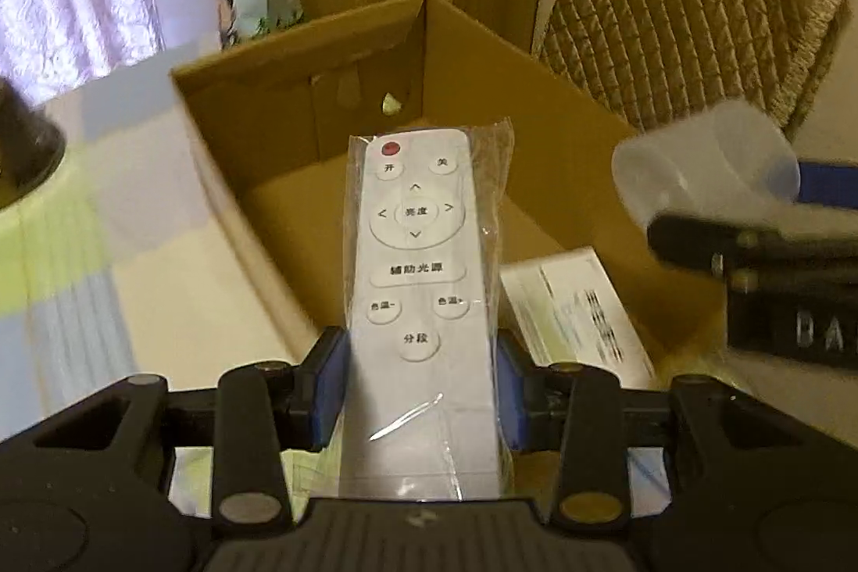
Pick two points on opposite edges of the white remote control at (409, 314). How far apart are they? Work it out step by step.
Physical span ≈ 3.7 cm
Edges: (350, 314), (487, 314)
Apparent span = 487 − 350 = 137 px
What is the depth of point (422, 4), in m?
0.439
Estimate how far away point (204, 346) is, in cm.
35.7
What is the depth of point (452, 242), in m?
0.170
